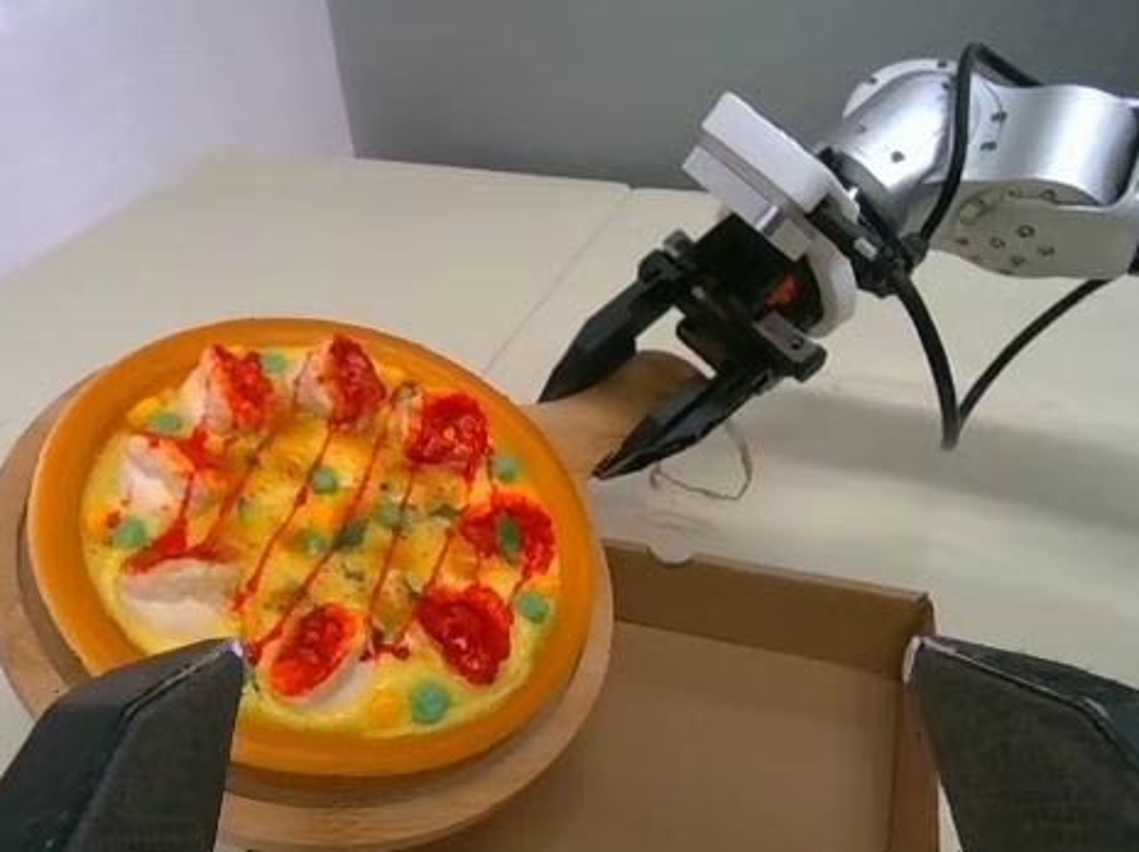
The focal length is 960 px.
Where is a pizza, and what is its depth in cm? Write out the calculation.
Pixel: (319, 503)
Endpoints: (105, 441), (541, 641)
Apparent span = √((541 − 105)² + (641 − 441)²) = 480 px
Actual span ≈ 14.4 cm
Depth = focal length × actual span ÷ apparent span = 960 × 14.4 ÷ 480 = 28.8 cm
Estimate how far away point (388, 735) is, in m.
0.260
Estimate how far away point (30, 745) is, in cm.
7.2
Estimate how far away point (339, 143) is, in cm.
102.0
